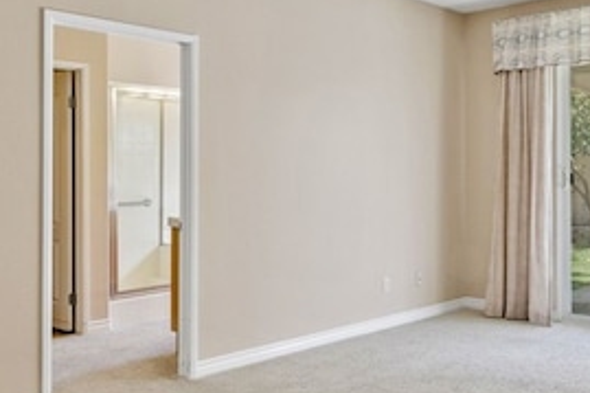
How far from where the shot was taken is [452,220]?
5.91 m

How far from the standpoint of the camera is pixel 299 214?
4819 mm

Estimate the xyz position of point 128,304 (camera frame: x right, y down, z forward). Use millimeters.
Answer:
(-1313, 877, 6144)

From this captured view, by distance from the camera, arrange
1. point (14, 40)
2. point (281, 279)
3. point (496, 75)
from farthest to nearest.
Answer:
point (496, 75) > point (281, 279) > point (14, 40)

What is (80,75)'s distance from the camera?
567cm

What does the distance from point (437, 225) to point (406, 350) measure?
1.43 metres

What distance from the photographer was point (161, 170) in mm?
6540

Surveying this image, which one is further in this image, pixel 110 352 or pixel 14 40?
pixel 110 352

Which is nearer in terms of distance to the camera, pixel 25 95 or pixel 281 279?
pixel 25 95

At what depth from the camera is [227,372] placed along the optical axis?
4.39 m

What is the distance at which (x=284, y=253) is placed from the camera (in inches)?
187

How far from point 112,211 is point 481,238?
3087mm

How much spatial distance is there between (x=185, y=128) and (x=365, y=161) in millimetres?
1495

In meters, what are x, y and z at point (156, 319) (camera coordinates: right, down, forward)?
(-1.11, 1.03, 6.26)

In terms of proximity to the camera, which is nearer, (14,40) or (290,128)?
(14,40)

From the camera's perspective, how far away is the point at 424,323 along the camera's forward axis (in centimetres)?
544

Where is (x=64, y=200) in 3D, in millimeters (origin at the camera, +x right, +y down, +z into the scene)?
(-1695, 21, 5759)

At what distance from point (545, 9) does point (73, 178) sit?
395cm

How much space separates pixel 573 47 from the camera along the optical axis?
4977mm

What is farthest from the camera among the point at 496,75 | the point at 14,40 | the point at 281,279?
the point at 496,75

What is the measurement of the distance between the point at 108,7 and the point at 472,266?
3641mm

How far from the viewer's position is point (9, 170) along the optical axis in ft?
12.0

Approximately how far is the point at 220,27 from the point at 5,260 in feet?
5.79
